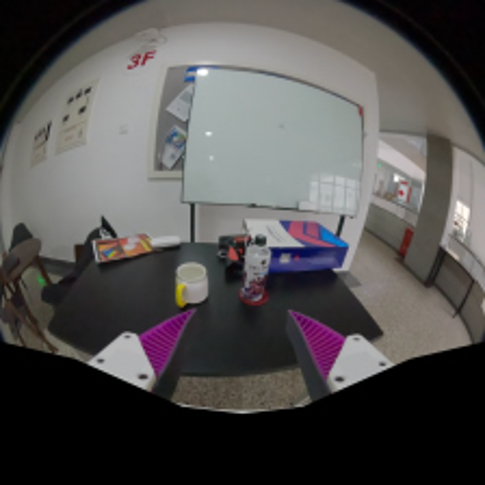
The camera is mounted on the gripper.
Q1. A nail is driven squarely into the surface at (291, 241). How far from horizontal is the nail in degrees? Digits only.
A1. 84

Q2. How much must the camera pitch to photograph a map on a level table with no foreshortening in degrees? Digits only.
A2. 64

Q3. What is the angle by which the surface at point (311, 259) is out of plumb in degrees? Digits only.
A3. 3

